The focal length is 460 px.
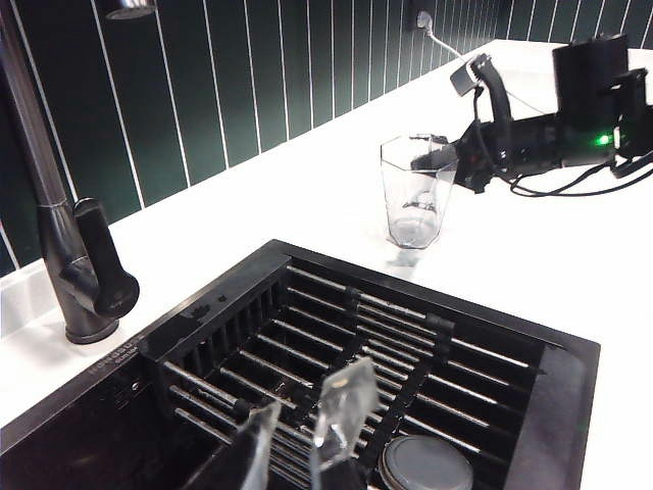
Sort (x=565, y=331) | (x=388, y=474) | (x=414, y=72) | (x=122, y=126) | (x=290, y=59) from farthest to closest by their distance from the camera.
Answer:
1. (x=414, y=72)
2. (x=290, y=59)
3. (x=122, y=126)
4. (x=565, y=331)
5. (x=388, y=474)

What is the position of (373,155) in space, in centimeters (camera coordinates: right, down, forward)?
(7.5, -17.7, 90.5)

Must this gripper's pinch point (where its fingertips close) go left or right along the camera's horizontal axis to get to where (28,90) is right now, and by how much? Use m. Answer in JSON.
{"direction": "left", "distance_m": 0.223}

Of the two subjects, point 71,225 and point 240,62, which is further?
point 240,62

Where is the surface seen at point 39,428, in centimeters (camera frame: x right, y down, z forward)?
(-23.2, 14.3, 36.3)

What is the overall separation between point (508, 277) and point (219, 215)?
406 mm

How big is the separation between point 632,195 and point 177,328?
0.71 metres

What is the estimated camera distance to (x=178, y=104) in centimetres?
57.8

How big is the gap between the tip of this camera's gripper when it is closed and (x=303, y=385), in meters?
0.41

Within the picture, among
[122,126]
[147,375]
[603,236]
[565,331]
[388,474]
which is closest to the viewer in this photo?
[388,474]

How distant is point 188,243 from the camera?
616 millimetres

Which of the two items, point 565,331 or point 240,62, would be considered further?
point 240,62

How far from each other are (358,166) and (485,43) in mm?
1080

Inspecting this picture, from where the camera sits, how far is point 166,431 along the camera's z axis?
1.613 feet

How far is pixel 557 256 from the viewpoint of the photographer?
593 mm

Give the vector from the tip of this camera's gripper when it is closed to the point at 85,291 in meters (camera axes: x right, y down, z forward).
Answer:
(-0.202, 0.000, 0.298)

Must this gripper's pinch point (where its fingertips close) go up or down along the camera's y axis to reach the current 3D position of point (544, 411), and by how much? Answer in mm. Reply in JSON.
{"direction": "down", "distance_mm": 96}

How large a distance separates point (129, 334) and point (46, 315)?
3.74 inches

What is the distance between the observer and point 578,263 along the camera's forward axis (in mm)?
579

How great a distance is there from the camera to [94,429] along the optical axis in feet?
1.34

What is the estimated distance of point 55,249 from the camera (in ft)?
1.32

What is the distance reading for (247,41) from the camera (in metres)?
0.65

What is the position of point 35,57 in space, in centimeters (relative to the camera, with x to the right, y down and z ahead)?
(-27.5, -17.3, 42.4)

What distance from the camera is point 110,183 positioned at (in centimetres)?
52.6

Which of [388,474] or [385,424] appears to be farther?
[385,424]

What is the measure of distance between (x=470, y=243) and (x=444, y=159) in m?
0.18

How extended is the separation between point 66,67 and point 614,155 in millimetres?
528
